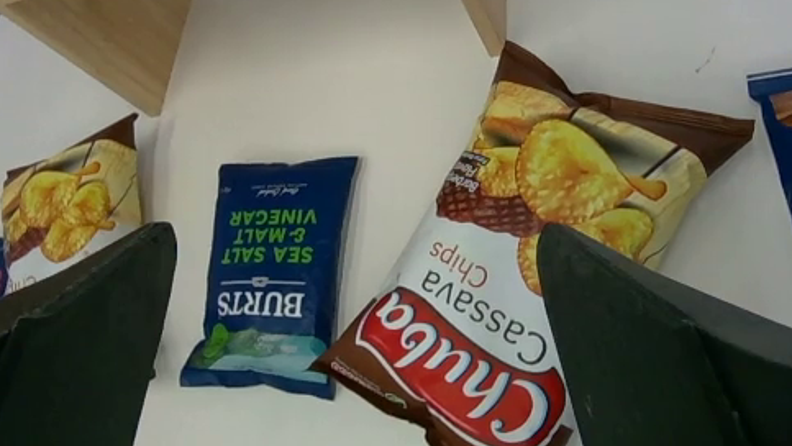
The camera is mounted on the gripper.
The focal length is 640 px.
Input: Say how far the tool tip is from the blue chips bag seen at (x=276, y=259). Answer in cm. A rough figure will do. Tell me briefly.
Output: The distance separating the blue chips bag seen at (x=276, y=259) from the fingertips is 38 centimeters.
